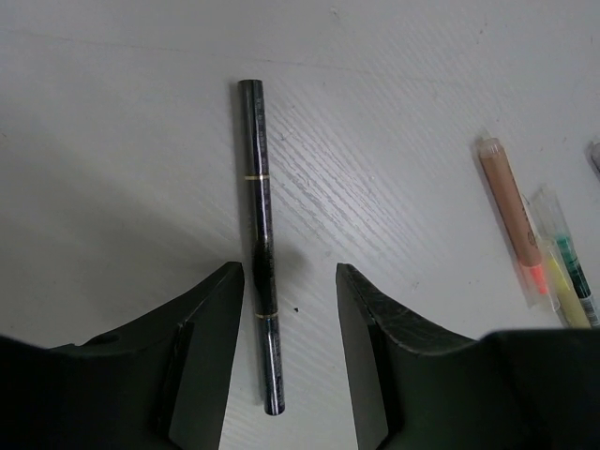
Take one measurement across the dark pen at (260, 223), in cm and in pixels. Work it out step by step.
Real size ≈ 14.3 cm
Edges: (250, 79), (275, 415)
Apparent size = sqrt((275 - 250)^2 + (415 - 79)^2) = 337 px
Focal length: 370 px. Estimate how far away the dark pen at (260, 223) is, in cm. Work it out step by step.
Distance = focal length * real size / apparent size = 370 * 14.3 / 337 = 15.7 cm
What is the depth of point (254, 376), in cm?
16.4
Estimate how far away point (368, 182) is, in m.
0.169
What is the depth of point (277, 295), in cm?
16.2
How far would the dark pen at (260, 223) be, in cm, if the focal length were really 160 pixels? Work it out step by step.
Distance = focal length * real size / apparent size = 160 * 14.3 / 337 = 6.8 cm
